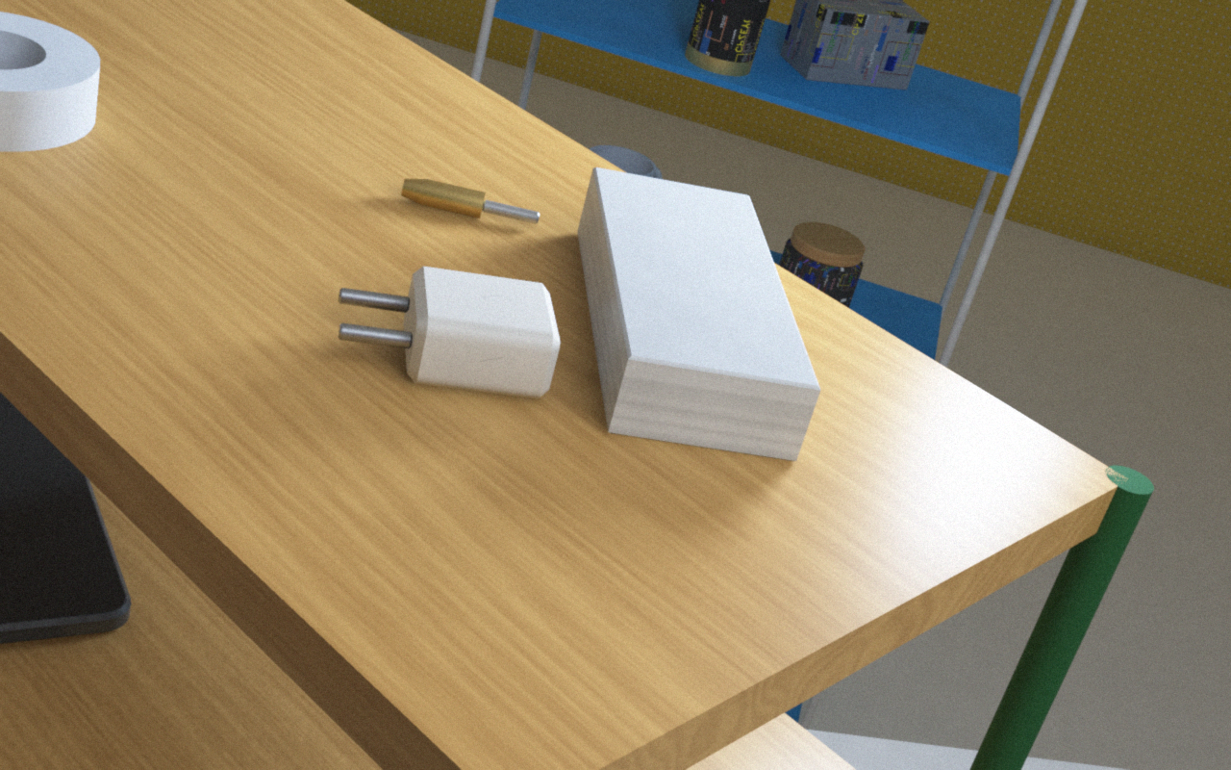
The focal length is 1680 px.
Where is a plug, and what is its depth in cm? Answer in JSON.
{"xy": [461, 200], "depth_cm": 52.2}
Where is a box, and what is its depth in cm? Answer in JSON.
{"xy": [691, 319], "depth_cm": 44.9}
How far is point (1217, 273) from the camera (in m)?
3.805
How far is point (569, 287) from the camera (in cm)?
50.2
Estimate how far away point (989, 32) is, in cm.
368.4
